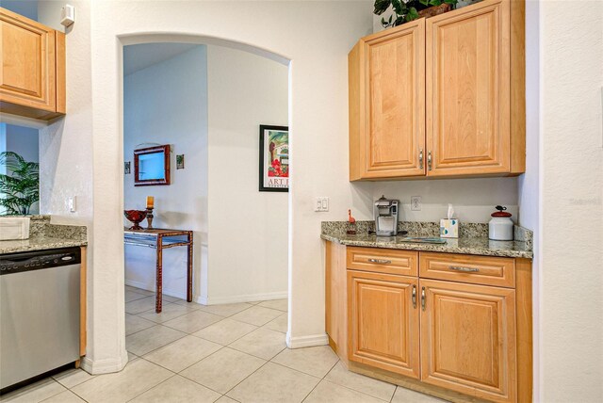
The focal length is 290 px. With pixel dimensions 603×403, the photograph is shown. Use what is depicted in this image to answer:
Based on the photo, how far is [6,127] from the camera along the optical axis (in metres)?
3.74

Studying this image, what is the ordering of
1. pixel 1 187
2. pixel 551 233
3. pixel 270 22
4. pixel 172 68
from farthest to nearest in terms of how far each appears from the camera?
pixel 172 68 > pixel 1 187 > pixel 270 22 > pixel 551 233

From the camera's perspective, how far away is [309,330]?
2383mm

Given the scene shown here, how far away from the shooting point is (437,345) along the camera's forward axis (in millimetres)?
1706

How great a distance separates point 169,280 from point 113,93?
7.93 ft

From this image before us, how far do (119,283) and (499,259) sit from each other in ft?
7.80

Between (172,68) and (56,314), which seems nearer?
(56,314)

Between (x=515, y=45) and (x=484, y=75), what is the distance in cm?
21

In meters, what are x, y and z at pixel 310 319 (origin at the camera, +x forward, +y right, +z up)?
(2.39, 0.07, -0.96)

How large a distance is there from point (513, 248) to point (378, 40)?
1.64m

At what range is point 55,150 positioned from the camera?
2.23 metres

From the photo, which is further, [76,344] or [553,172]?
[76,344]

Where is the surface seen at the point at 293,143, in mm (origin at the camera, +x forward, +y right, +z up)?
(2365, -64, 466)

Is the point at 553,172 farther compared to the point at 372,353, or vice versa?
the point at 372,353

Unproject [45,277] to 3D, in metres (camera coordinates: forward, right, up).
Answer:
(1.86, -1.62, -0.48)

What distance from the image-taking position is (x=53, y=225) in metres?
2.23

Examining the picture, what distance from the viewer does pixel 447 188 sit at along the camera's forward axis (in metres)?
2.29

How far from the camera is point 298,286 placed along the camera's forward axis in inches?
93.1

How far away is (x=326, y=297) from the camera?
95.0 inches

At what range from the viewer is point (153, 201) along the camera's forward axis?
12.1ft

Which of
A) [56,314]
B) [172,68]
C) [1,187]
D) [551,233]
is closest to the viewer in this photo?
[551,233]

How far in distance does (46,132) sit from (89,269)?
1176mm

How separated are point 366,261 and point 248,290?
6.47 feet
